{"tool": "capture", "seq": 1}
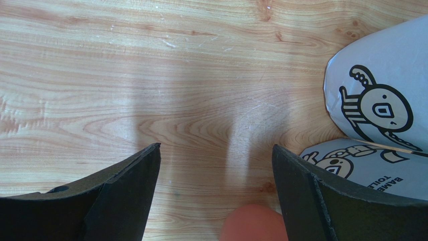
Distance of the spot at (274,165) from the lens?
14.3cm

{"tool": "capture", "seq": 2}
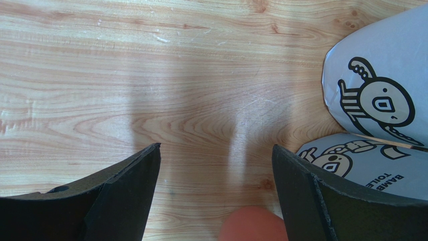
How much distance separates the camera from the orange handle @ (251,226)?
16.9cm

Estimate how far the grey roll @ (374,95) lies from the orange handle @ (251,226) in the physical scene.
13.0cm

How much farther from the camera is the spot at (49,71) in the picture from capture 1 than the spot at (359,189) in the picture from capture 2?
9.1cm

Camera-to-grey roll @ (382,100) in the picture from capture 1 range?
14.7cm

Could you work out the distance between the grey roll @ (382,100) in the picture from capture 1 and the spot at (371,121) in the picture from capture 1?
2.1cm

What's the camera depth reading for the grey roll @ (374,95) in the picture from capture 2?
14.6cm

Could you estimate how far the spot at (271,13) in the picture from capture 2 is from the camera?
18.4cm

